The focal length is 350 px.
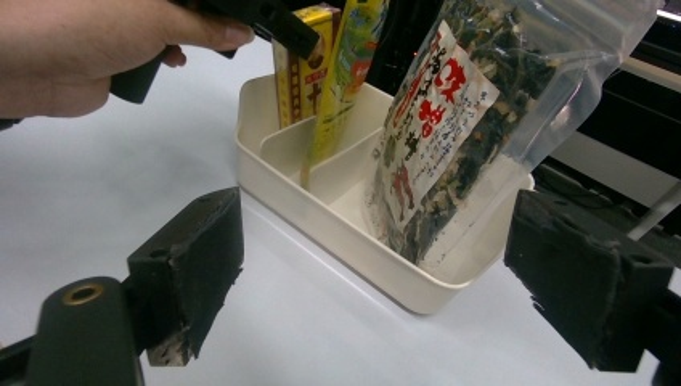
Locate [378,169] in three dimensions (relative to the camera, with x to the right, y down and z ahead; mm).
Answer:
(35, -21, 317)

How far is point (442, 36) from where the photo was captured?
9.44 inches

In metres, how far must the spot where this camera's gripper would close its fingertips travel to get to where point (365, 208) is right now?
0.227

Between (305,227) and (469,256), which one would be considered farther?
(305,227)

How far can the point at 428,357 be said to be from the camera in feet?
0.802

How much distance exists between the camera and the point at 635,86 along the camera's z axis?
1458 millimetres

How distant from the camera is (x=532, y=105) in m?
0.162

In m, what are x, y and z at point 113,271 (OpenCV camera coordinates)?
(-0.151, 0.053, 0.232)

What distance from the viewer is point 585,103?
0.480 ft

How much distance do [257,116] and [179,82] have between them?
0.648 feet

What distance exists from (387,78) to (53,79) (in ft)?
5.881

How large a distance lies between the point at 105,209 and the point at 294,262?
5.95 inches

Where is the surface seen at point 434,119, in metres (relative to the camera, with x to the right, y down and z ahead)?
(0.061, -0.047, 0.226)

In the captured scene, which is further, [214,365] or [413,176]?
[413,176]

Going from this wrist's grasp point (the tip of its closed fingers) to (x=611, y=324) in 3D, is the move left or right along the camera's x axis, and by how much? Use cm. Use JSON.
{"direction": "right", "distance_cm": 4.1}

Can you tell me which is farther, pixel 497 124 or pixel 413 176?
pixel 413 176

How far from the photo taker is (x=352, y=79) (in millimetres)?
260

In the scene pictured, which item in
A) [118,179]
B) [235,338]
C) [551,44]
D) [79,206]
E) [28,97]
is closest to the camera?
[551,44]

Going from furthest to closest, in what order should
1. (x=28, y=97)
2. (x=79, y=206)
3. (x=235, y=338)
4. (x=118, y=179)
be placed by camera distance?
(x=118, y=179) > (x=79, y=206) > (x=235, y=338) > (x=28, y=97)

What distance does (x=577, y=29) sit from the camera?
0.471ft

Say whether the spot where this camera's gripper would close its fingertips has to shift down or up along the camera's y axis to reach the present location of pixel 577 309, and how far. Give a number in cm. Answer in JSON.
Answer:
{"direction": "down", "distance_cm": 1.7}

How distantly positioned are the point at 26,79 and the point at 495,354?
337mm

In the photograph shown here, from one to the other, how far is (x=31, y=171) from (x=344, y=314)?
10.68 inches

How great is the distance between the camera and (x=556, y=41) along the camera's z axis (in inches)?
6.02

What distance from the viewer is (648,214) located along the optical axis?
1.406 m

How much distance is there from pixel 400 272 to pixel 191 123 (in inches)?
10.99

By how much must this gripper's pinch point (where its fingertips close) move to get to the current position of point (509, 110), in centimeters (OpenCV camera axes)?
(7.6, -4.8, 6.1)
